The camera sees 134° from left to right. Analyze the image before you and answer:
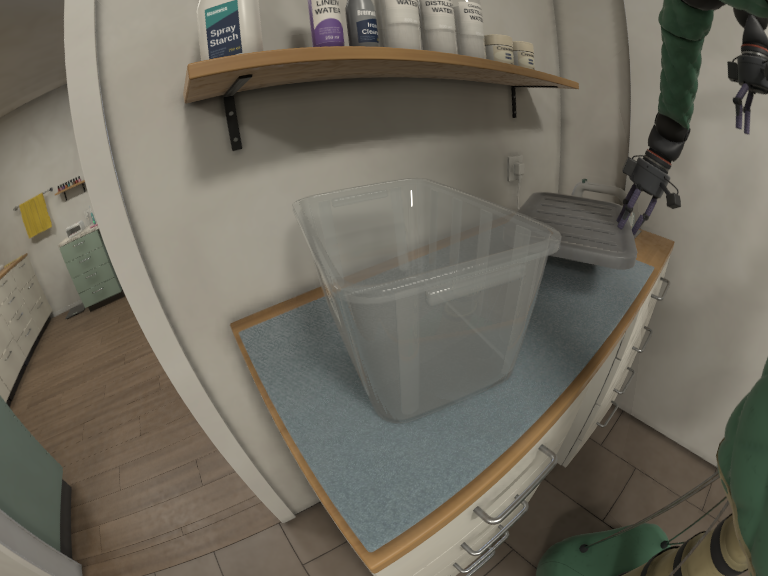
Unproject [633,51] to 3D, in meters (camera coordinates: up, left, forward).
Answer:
(0.787, -0.830, 0.665)

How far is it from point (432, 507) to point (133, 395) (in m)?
2.113

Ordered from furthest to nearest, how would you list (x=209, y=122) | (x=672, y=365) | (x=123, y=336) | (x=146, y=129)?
(x=123, y=336), (x=672, y=365), (x=209, y=122), (x=146, y=129)

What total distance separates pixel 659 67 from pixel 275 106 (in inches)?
45.54

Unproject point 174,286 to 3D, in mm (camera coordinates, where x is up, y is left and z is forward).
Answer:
(3, 400, 541)

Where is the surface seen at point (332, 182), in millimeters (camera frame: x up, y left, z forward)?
(221, 108, 661)

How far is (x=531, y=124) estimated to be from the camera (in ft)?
3.191

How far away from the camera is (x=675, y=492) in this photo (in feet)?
2.515

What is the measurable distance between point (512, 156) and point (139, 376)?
2.414 m

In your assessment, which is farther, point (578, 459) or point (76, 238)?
point (76, 238)

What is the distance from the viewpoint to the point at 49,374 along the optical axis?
5.578 feet

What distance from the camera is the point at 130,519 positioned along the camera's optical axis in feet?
2.887

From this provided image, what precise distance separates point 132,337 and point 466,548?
278.1cm

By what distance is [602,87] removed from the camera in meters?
0.863

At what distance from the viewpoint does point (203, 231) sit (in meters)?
0.542

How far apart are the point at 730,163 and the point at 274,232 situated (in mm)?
1319

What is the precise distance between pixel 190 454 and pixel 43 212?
3.385 metres

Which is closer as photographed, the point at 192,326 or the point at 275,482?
the point at 192,326

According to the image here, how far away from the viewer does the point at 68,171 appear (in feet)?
7.454

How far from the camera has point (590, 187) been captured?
0.861 meters

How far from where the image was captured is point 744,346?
0.643 m

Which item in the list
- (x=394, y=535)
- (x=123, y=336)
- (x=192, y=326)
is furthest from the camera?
(x=123, y=336)

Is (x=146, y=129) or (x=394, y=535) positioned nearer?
(x=394, y=535)
